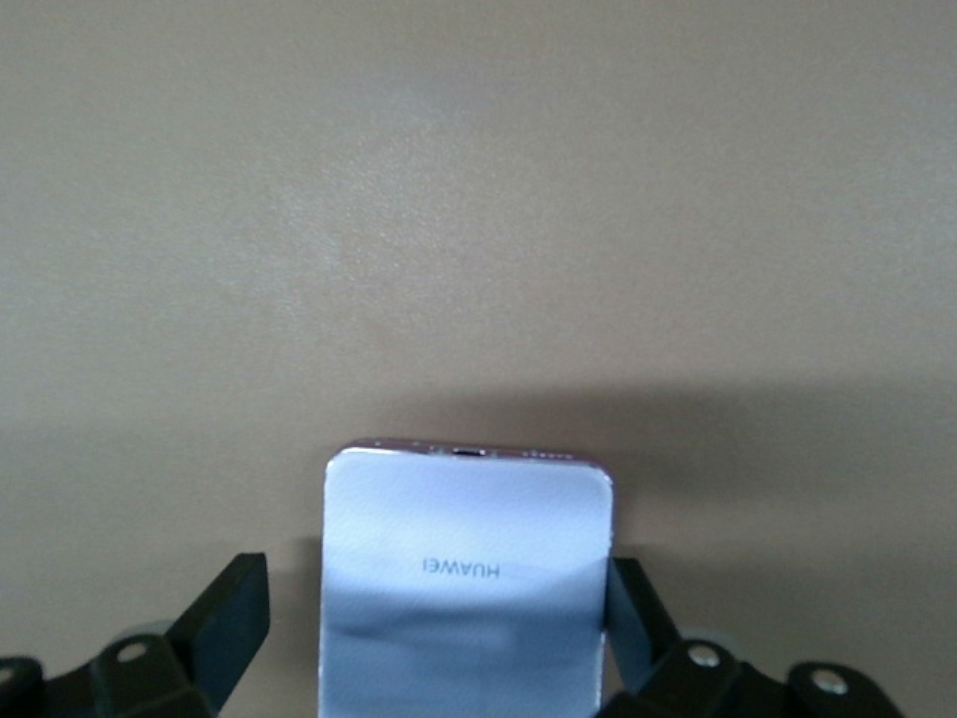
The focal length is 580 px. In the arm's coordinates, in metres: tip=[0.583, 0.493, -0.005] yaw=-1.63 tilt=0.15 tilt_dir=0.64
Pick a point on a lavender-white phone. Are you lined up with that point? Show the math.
Lavender-white phone: at (465, 576)
Going straight down, the gripper lands at: (444, 572)
Gap right in the picture ~ 0.009 m
Gap up in the picture ~ 0.006 m
Picture right, in the arm's axes = (cos(yaw), sin(yaw)) = (cos(-1.63), sin(-1.63)) = (-0.059, -0.998)
Picture up, in the arm's axes = (-sin(yaw), cos(yaw)) = (0.998, -0.059)
Move = gap right * picture right + gap up * picture up = 0.009 * (-0.059, -0.998) + 0.006 * (0.998, -0.059) = (0.005, -0.009) m
New position = tip + move = (0.583, 0.493) + (0.005, -0.009) = (0.588, 0.484) m
Distance to move = sqrt(0.005**2 + (-0.009)**2) = 0.010 m
Lined up (within 0.02 m)? 0.010 < 0.02, so yes
